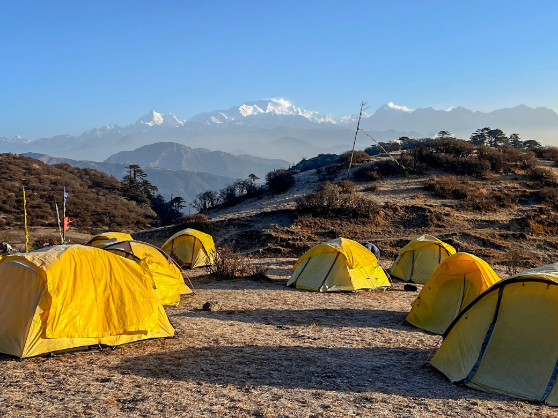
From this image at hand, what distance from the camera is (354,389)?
18.4ft

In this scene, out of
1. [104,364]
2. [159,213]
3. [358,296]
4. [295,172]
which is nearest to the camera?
[104,364]

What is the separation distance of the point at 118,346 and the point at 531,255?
18970 mm

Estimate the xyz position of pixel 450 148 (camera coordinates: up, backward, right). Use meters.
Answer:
(4.95, -34.03, 14.02)

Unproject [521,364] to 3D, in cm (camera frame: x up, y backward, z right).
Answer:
(-207, -550, 323)

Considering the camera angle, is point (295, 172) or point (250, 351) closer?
point (250, 351)

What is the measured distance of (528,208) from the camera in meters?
25.2

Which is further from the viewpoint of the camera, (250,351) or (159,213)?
(159,213)

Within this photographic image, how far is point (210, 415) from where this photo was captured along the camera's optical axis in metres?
4.89

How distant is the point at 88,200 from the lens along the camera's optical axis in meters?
41.0

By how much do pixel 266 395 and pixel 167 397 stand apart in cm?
122

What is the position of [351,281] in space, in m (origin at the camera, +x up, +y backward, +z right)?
(-2.26, -13.16, 2.27)

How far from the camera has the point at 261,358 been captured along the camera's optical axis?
22.7 ft

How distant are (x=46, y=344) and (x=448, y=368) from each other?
20.1 ft

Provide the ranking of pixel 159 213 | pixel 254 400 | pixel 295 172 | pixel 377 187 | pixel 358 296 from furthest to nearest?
pixel 159 213 > pixel 295 172 > pixel 377 187 > pixel 358 296 > pixel 254 400

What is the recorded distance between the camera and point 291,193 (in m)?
31.2

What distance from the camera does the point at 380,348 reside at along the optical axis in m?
7.72

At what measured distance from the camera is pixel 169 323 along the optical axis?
27.0 feet

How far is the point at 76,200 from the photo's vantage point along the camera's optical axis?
39856 mm

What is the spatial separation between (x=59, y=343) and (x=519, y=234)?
21.4 m

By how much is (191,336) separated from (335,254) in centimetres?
633

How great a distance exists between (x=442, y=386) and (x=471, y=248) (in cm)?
1604
